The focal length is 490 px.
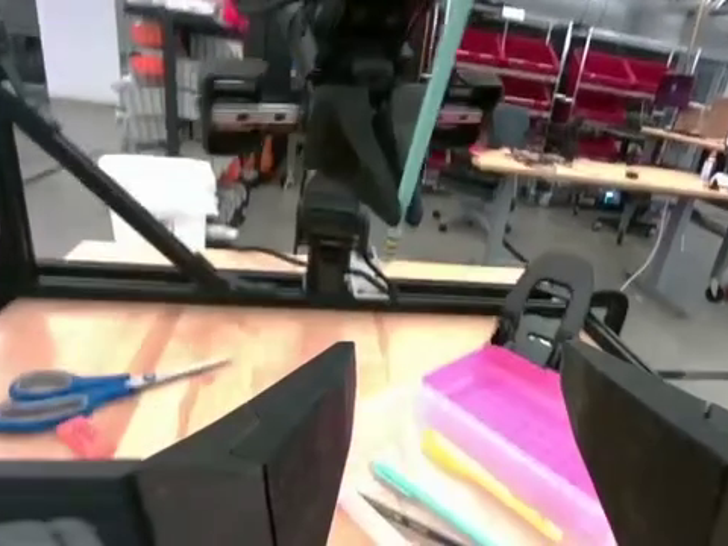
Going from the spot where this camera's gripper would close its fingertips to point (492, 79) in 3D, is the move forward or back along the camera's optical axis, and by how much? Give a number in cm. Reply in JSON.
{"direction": "forward", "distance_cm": 19.6}

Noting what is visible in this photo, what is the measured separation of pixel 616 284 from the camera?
10.042 ft

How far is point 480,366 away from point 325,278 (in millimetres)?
229

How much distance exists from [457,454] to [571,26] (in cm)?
500.0

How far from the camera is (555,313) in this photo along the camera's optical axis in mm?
685

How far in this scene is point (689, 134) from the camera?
3422mm

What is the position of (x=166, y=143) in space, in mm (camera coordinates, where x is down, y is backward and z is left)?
(-643, -2528, 973)

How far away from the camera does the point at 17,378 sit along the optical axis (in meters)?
0.454

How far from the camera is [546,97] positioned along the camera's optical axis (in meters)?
4.192

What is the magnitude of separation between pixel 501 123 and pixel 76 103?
3.918 m

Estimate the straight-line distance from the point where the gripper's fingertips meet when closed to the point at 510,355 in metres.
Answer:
0.447

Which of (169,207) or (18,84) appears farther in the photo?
(169,207)

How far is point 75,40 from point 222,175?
2.619 meters

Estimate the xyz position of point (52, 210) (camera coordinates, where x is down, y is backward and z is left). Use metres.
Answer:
(-0.374, -3.084, 1.843)

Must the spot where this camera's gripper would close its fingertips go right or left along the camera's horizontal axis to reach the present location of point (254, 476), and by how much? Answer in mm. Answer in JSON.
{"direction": "left", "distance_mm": 33}

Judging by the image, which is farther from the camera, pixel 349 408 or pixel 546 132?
pixel 546 132

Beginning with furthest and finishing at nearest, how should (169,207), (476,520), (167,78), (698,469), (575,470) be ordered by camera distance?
(167,78), (169,207), (575,470), (476,520), (698,469)

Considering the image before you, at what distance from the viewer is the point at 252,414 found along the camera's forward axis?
7.2cm

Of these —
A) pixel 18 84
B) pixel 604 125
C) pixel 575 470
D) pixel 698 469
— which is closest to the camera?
pixel 698 469

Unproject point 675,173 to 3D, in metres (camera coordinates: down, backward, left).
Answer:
(-0.615, -2.847, -1.926)

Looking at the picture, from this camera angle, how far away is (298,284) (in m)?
0.672

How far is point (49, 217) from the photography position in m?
2.976

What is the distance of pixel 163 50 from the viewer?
235.2 centimetres

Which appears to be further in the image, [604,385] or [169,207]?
[169,207]

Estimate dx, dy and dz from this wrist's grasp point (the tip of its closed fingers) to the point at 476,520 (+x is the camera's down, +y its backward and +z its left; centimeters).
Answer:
(16.8, -25.3, -6.4)

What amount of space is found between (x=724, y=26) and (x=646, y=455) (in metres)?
5.990

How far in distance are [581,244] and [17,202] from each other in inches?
150.99
